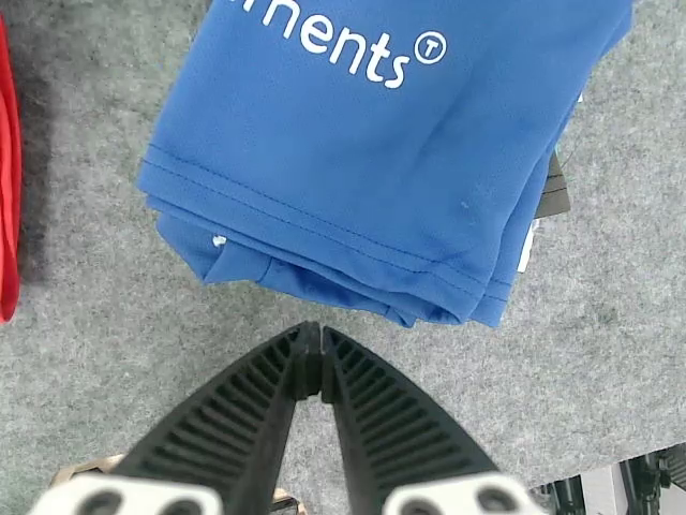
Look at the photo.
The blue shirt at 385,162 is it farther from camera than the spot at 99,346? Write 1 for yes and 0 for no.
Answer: 0
